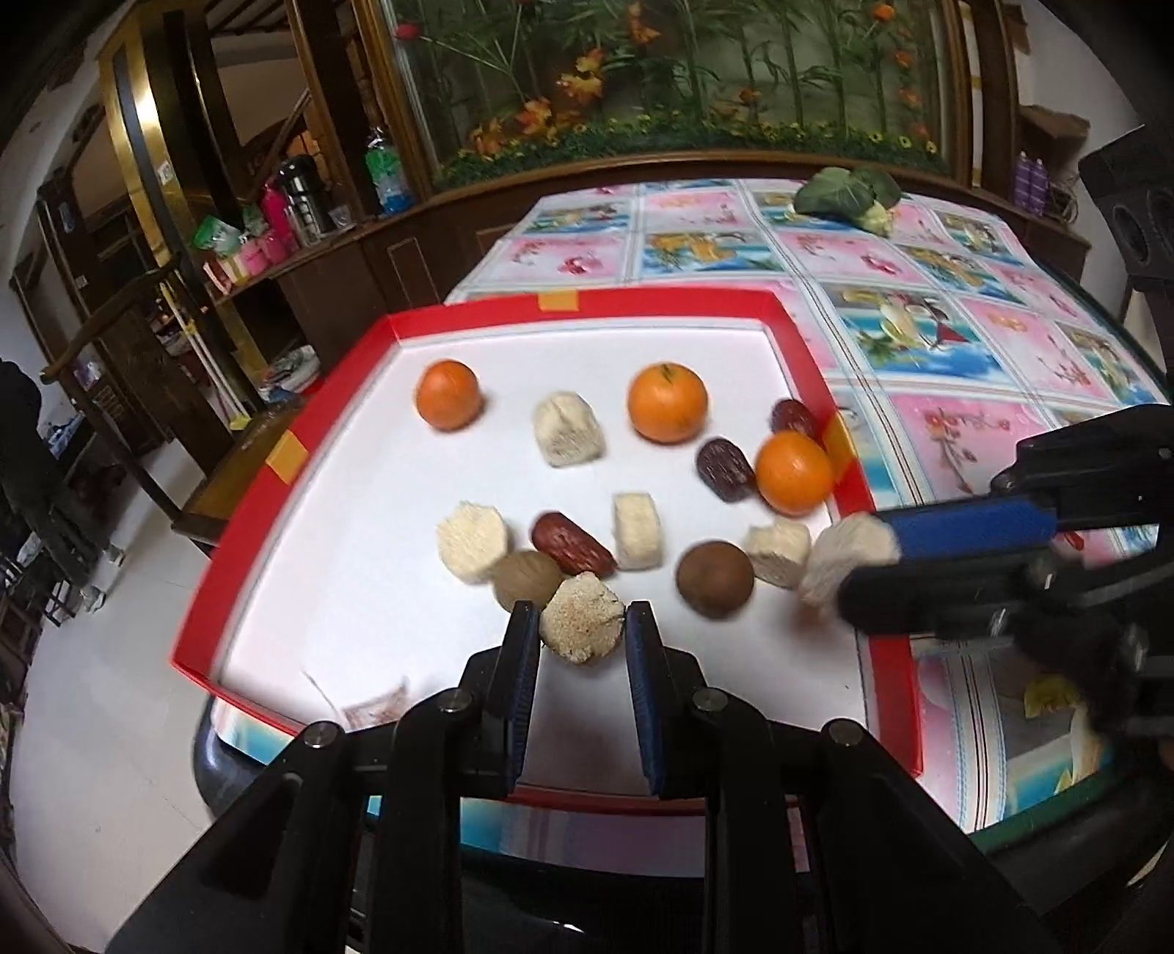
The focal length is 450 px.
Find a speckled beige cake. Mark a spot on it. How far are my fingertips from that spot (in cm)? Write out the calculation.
Where the fingertips would meet: at (581, 615), depth ≈ 13.1 cm
Speckled beige cake: at (582, 621), depth ≈ 12.3 cm
Forward = object depth - fingertip depth = 12.3 - 13.1 = -0.8 cm
Right of the fingertips ≈ 0.0 cm
Down from the fingertips ≈ 0.0 cm
Straight-line distance = sqrt(forward^2 + right^2 + down^2) = sqrt((-0.8)^2 + 0.0^2 + 0.0^2) = 0.8 cm
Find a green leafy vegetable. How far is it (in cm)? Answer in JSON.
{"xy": [847, 193], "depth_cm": 35.7}
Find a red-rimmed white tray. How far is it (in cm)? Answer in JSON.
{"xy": [587, 301], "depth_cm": 25.4}
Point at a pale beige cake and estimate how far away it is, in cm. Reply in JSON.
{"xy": [844, 558], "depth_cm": 8.8}
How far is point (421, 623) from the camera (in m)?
0.148
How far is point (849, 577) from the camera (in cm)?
8.6
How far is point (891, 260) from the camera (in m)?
0.312
